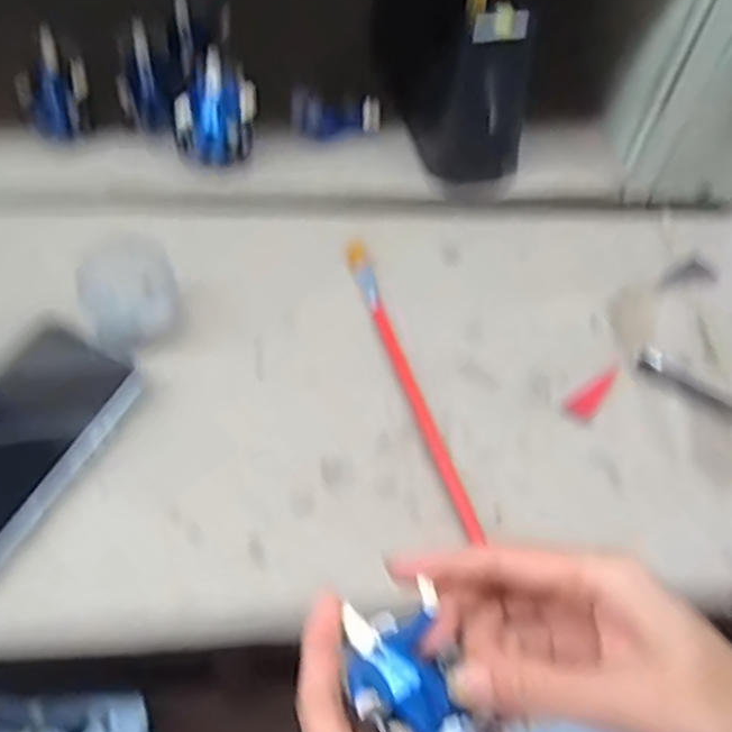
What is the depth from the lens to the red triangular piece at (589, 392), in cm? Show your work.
Edge pixels: (618, 365), (568, 415)
True span across the view: about 4.1 cm
Span in pixels = sqrt((618 - 568)^2 + (415 - 365)^2) = 71 px
Focal length: about 750 px
Distance from the camera = focal length * true span / span in pixels = 750 * 4.1 / 71 = 43.3 cm
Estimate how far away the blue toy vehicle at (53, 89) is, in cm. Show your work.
Edge pixels: (48, 25), (55, 140)
True span across the view: about 7.6 cm
Span in pixels = sqrt((55 - 48)^2 + (140 - 25)^2) = 115 px
Distance from the camera = focal length * true span / span in pixels = 750 * 7.6 / 115 = 49.6 cm
